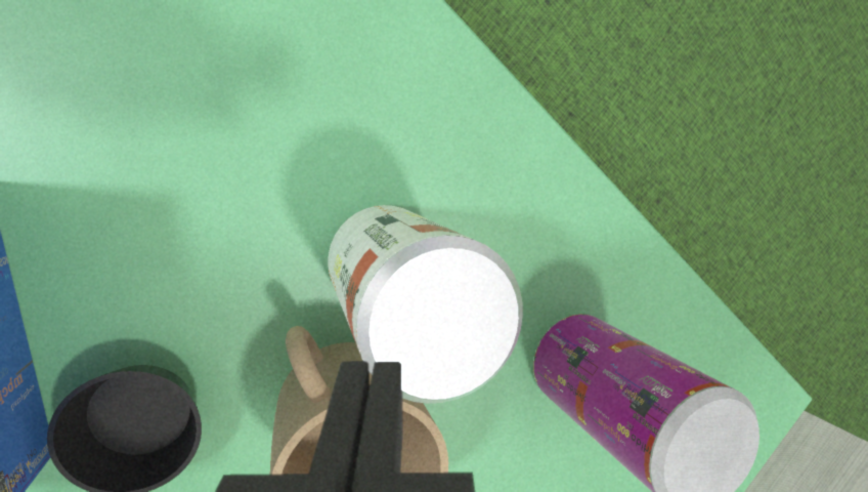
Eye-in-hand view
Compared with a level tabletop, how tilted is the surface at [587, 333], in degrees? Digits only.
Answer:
90
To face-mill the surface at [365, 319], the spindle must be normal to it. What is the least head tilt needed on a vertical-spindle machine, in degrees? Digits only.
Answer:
44
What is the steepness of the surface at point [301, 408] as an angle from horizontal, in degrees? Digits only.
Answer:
89
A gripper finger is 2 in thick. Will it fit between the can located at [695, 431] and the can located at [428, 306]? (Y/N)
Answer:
Y
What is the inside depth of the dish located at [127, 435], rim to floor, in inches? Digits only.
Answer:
1
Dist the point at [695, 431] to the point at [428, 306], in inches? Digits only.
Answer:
6
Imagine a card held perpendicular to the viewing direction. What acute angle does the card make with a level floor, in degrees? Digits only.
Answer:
20
